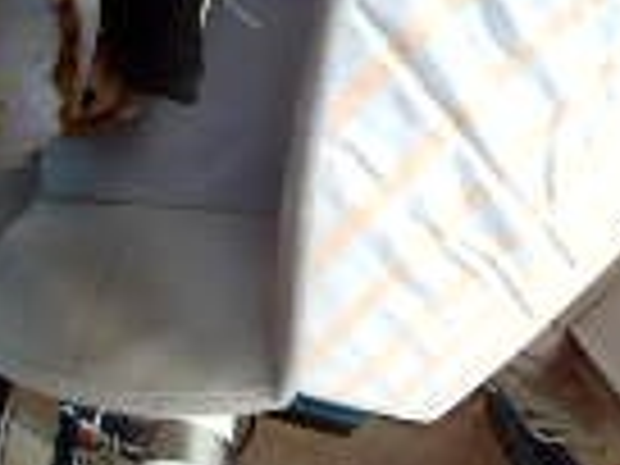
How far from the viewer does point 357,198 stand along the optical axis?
0.878ft

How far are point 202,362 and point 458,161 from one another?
0.215 metres

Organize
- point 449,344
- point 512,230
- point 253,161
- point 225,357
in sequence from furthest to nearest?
1. point 449,344
2. point 512,230
3. point 253,161
4. point 225,357

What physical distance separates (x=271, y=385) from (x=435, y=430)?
2187mm

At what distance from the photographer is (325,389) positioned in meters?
0.392

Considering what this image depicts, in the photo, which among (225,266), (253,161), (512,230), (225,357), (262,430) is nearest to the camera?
(225,357)

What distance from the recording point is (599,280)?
1272mm

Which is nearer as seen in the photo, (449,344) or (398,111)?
(398,111)

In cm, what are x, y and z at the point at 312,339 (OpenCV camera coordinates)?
(-0.2, 10.3, 34.7)

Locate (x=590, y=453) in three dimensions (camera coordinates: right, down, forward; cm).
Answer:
(281.7, 275.1, 266.6)

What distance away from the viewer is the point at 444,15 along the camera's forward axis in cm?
19.3

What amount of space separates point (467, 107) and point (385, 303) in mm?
192

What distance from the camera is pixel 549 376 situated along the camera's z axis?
1678 millimetres

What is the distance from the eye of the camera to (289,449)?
192.5cm

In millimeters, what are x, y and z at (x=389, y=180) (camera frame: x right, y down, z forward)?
(58, -39, 258)

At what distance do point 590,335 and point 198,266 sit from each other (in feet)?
6.217

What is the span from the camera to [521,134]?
23.1 cm

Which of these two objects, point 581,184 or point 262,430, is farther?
point 262,430

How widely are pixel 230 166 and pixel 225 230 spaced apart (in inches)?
1.63

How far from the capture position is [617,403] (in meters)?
1.103

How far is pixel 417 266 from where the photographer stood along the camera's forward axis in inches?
11.84

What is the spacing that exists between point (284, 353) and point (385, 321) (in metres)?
0.225

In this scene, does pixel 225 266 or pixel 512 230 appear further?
pixel 512 230
